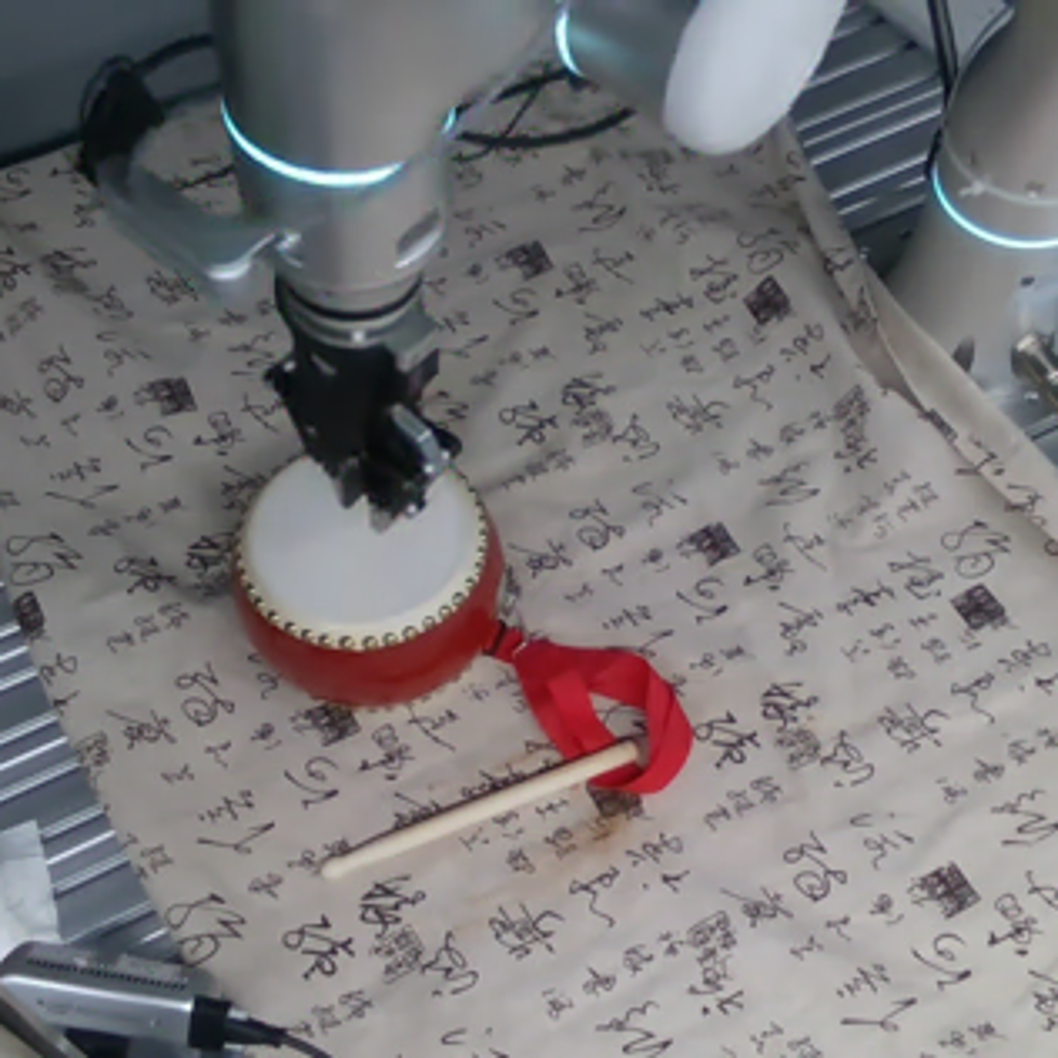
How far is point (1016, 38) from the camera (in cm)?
95.9
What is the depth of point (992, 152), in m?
1.023
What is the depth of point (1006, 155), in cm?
101.7
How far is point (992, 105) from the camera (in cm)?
100.1
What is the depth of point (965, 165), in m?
1.051
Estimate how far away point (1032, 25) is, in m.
0.937
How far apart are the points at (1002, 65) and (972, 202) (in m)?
0.108
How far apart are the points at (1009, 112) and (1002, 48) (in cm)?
4.0
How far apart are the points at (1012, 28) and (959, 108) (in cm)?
8.6
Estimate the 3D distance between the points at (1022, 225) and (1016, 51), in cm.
13.3
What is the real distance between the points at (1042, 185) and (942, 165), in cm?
8.5
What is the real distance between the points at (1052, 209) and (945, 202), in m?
0.080
